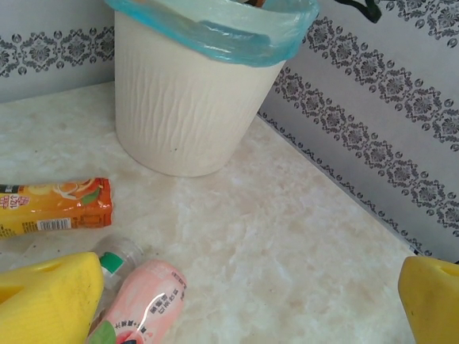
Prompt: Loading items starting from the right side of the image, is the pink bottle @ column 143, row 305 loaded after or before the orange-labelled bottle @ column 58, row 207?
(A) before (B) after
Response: A

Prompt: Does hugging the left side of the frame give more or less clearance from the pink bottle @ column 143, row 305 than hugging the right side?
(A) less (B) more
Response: A

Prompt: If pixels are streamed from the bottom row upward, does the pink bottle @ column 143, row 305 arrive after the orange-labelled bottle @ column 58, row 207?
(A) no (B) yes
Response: A

